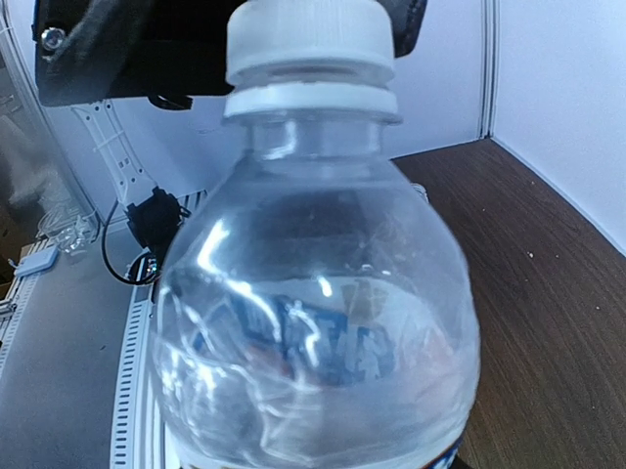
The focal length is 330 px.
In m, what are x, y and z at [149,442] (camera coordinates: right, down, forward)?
(-0.210, 0.262, 0.320)

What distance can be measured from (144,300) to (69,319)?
17.9cm

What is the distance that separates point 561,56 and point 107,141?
2.577 ft

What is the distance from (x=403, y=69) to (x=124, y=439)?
82.3cm

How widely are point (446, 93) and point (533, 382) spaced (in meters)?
0.641

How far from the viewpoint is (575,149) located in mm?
491

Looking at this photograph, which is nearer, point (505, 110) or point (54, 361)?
point (54, 361)

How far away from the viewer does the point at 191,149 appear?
2.201 ft

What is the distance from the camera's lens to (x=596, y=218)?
0.474m

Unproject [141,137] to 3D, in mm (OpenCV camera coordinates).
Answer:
(-378, -204, 623)

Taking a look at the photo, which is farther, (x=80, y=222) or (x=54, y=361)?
(x=80, y=222)

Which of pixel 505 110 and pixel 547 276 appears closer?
pixel 547 276

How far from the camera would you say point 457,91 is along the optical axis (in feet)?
2.292

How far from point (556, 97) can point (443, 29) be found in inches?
11.04

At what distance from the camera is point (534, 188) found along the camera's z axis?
564mm

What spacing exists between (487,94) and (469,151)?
175 mm

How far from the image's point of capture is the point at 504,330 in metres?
0.367

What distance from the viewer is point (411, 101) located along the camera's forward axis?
27.21 inches

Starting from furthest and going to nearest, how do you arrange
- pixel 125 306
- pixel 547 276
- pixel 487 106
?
pixel 487 106, pixel 125 306, pixel 547 276

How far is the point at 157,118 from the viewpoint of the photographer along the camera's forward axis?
1.997 ft

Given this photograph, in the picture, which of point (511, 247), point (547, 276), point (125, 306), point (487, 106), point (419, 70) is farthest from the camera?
point (487, 106)

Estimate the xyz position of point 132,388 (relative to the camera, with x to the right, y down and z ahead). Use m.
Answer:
(-0.259, 0.218, 0.379)

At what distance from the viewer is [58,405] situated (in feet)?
1.173
